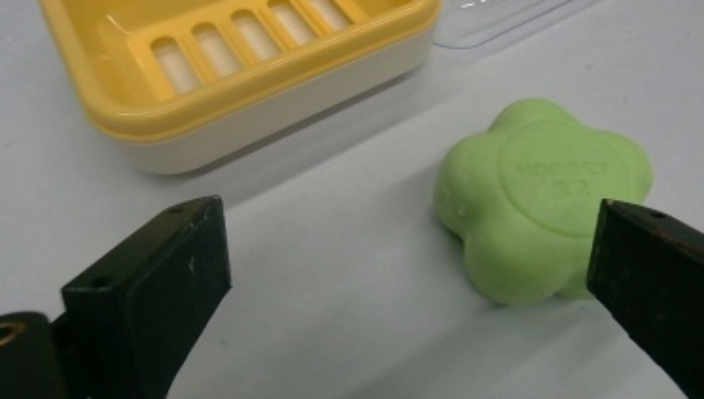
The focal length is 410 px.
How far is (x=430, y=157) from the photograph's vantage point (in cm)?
22.9

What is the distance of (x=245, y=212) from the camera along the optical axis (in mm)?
212

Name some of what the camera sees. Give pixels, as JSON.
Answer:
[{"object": "yellow soap dish", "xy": [243, 50]}, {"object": "green flower-shaped soap", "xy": [540, 207]}]

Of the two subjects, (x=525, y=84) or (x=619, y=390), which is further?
(x=525, y=84)

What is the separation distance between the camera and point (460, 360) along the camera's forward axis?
180 millimetres

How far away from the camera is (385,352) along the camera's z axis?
7.12 inches

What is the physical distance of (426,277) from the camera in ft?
0.647

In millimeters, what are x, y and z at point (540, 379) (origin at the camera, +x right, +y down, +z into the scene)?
(82, 78, 176)

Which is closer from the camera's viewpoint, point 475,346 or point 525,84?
point 475,346

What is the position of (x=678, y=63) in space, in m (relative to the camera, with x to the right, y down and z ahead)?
(0.226, -0.094, 0.271)

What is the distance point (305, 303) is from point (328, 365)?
0.029m

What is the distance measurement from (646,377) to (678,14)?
0.273 metres

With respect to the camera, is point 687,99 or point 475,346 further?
point 687,99

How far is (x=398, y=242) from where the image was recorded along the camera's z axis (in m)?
0.206

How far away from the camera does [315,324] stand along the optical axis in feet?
0.611

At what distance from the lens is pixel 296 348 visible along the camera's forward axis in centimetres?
18.1

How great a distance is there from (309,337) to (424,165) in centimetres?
10.8

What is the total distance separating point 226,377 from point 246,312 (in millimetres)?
27
